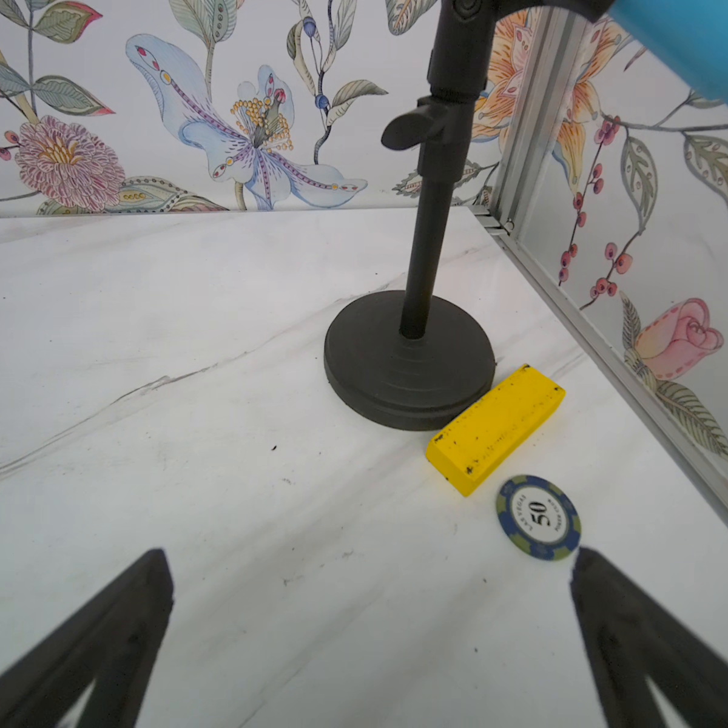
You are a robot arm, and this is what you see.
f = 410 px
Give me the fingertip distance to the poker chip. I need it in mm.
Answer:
140 millimeters.
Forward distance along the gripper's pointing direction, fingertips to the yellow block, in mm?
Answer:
123 millimeters.
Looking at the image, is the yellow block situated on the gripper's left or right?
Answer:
Right.
